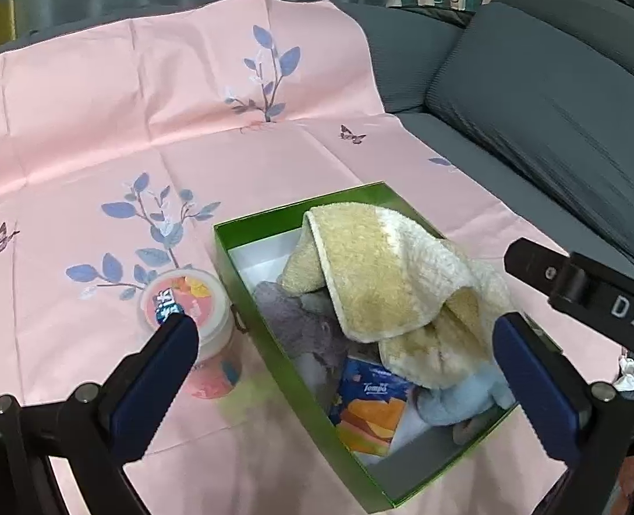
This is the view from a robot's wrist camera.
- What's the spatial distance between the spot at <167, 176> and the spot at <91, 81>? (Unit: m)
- That's roughly 0.218 metres.
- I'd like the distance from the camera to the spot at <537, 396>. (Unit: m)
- Roughly 0.073 metres.
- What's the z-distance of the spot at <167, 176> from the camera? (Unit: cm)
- Looks like 45.5 centimetres.
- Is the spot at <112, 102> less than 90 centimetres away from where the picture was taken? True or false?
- True.
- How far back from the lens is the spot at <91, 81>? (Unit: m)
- The camera is 0.426 metres from the spot at <91, 81>.
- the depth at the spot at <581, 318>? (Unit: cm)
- Looks like 8.8 centimetres.
